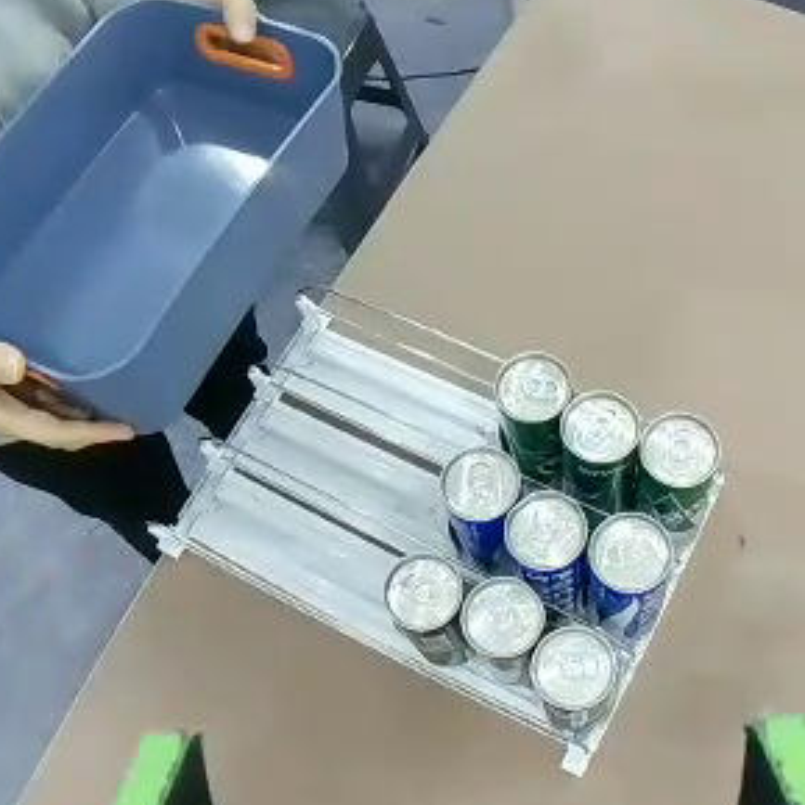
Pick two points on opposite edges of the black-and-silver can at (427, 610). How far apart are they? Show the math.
Actual size ≈ 4.4 cm
Endpoints: (392, 613), (461, 609)
Size in the image = sqrt((461 - 392)^2 + (613 - 609)^2) = 69 px
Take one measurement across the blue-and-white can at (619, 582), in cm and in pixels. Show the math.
Actual size ≈ 4.7 cm
Endpoints: (591, 582), (669, 582)
Size in the image = 669 - 591 = 78 px
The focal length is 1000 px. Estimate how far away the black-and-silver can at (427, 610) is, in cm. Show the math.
Depth = focal length * actual size / size in the image = 1000 * 4.4 / 69 = 63.8 cm
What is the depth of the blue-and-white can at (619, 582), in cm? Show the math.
Depth = focal length * actual size / size in the image = 1000 * 4.7 / 78 = 60.3 cm
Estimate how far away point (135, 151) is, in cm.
68.9
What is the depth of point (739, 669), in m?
0.702
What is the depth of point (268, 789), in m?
0.702
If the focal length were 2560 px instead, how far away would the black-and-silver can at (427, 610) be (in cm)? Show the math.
Depth = focal length * actual size / size in the image = 2560 * 4.4 / 69 = 163.2 cm
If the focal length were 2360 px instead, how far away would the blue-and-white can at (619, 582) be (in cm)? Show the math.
Depth = focal length * actual size / size in the image = 2360 * 4.7 / 78 = 142.2 cm
